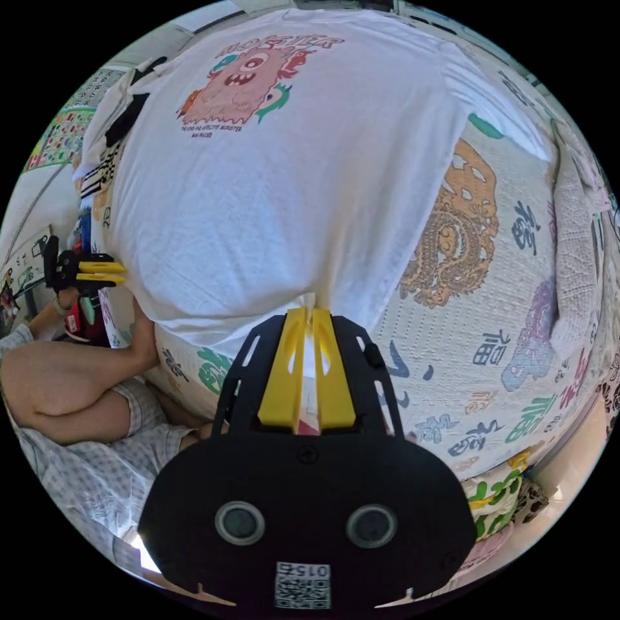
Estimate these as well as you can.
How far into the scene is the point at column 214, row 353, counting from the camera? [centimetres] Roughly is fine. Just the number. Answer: 24
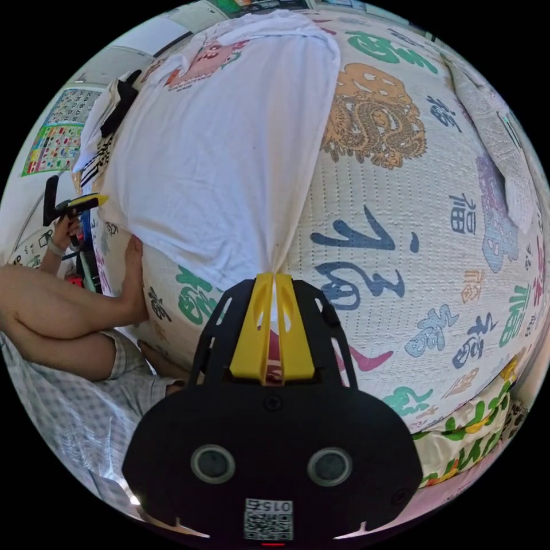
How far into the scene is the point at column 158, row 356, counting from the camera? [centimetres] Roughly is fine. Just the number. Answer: 39
